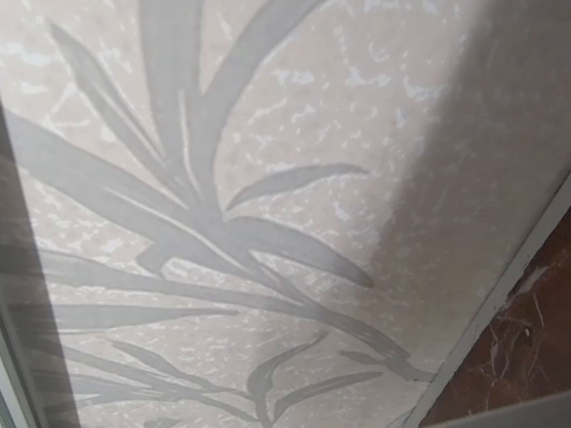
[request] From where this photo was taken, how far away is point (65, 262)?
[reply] 34.4 cm.
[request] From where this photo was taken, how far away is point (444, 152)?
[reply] 31.8 cm.
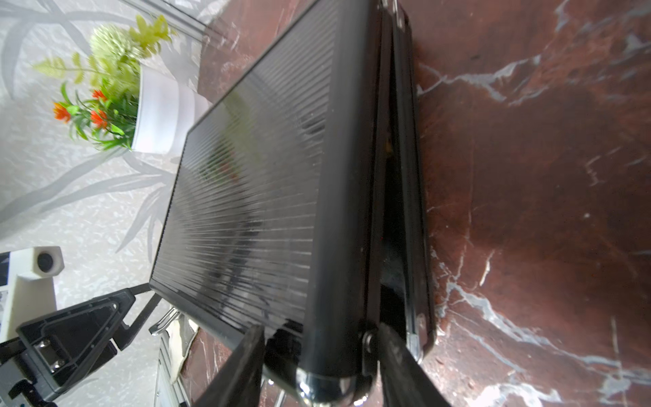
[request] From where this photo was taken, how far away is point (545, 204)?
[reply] 11.3 cm.
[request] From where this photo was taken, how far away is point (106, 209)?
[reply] 50.4 cm.
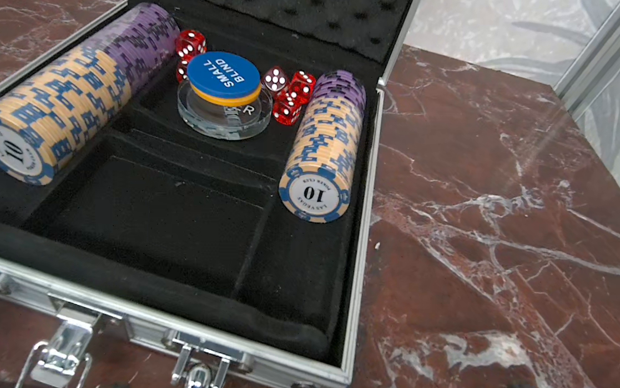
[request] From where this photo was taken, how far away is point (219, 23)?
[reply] 27.8 cm.
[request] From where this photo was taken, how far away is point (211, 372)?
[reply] 14.1 cm.
